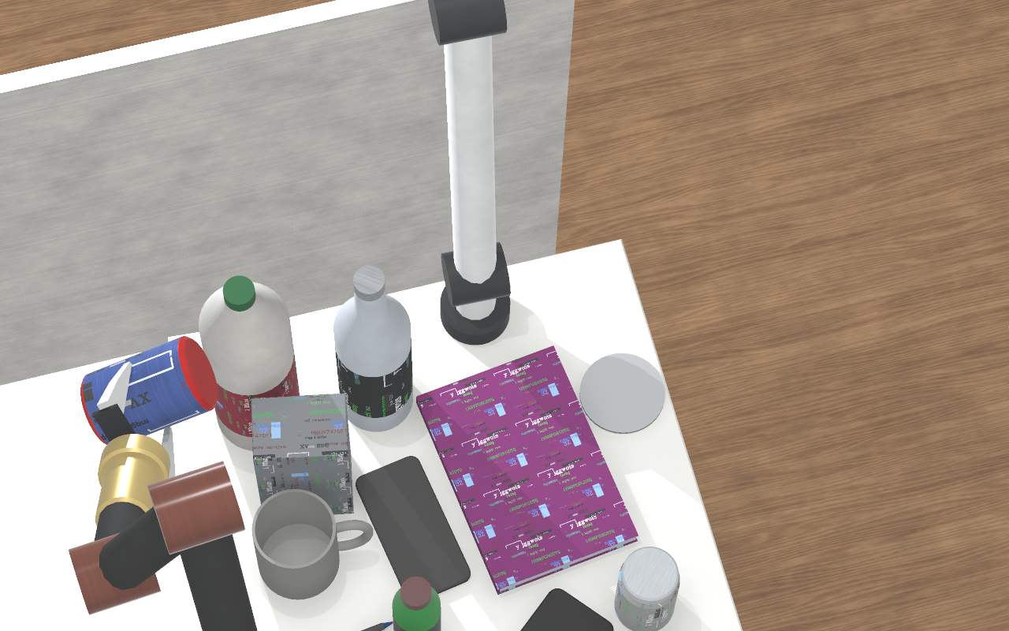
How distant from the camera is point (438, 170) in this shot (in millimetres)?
3427

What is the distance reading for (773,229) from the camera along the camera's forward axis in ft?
13.724

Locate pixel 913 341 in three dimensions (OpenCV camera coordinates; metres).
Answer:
(0.572, 0.037, 4.117)

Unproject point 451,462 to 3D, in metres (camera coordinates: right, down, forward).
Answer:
(-0.054, 0.150, 3.013)

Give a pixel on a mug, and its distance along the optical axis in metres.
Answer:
[300, 543], 2.990 metres

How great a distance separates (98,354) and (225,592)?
124.2 centimetres

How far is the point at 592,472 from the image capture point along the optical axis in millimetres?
3011

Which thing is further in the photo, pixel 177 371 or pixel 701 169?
pixel 701 169

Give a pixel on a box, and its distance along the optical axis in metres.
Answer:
(303, 447), 2.853 metres

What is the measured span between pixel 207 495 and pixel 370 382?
57.9 cm

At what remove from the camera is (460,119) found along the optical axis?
2718mm

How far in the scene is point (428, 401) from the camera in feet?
9.970

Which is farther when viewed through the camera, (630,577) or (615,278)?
(615,278)

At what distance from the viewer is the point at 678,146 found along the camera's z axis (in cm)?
423.3

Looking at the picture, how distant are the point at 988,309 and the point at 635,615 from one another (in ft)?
4.527

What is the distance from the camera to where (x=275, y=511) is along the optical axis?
9.661ft

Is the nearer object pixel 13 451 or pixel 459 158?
pixel 459 158

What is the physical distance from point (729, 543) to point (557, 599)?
41.69 inches

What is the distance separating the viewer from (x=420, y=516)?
2999 millimetres
